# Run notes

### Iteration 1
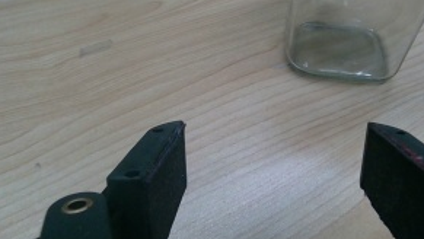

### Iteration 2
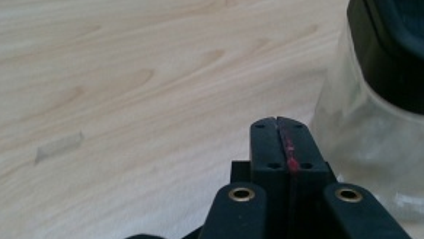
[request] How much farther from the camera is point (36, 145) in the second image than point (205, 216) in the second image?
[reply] 0.027 meters.
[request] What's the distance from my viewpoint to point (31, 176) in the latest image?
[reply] 0.154 meters.
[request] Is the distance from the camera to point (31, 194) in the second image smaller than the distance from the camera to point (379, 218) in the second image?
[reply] No.
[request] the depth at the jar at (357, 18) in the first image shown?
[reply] 0.165 meters.
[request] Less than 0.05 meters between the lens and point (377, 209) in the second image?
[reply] No.
